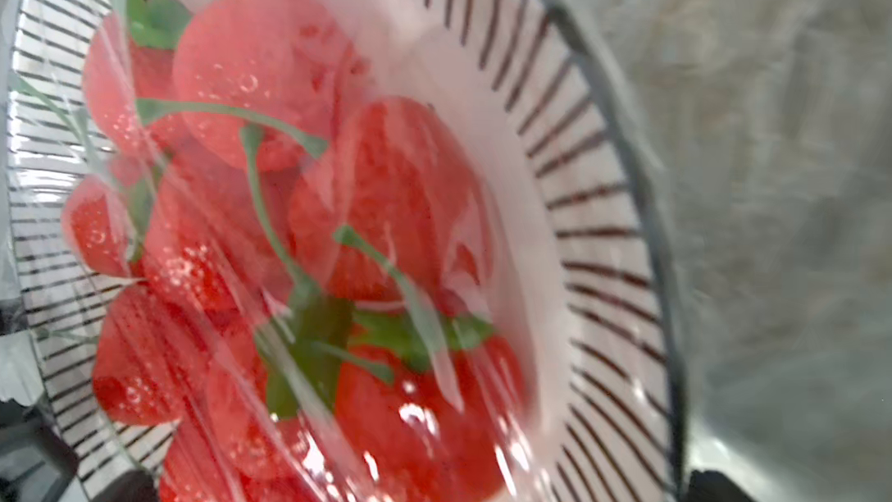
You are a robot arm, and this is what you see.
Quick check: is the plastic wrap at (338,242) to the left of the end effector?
yes
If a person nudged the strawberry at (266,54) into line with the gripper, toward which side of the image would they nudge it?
right
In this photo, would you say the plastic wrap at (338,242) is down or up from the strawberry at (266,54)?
down
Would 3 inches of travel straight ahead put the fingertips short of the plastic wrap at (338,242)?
no
